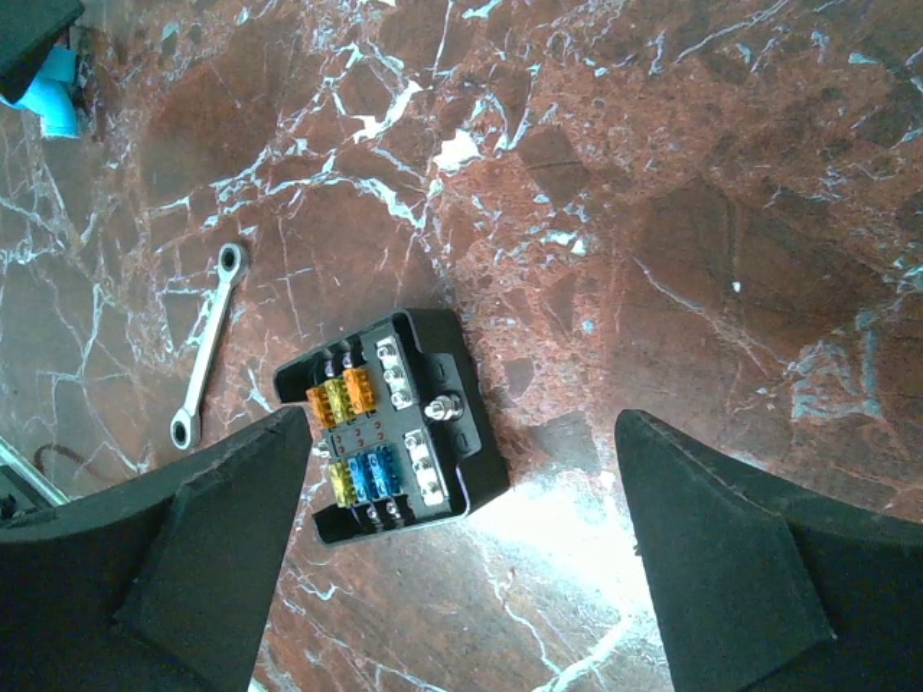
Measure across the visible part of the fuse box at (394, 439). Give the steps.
Real size ≈ 8.5 cm
Edge pixels: (361, 329), (420, 525)
Size in pixels = sqrt((420 - 361)^2 + (525 - 329)^2) = 205 px
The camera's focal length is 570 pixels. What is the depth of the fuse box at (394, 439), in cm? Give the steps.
Depth = focal length * real size / size in pixels = 570 * 8.5 / 205 = 23.6 cm
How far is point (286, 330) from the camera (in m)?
0.30
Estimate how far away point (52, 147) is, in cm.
43.1
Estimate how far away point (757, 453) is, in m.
0.18
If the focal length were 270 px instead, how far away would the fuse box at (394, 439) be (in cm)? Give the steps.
Depth = focal length * real size / size in pixels = 270 * 8.5 / 205 = 11.2 cm
